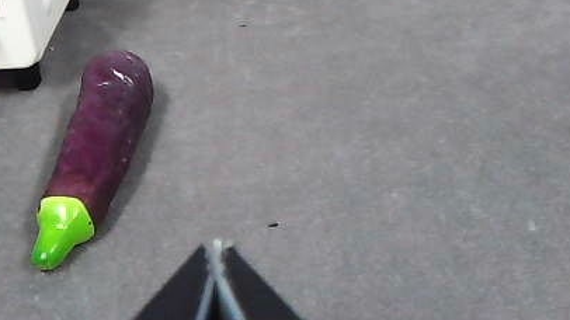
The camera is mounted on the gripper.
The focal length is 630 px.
1. Tell me the width of the eggplant in the real world. Answer in centimetres. Write numbers in words.
Three centimetres.
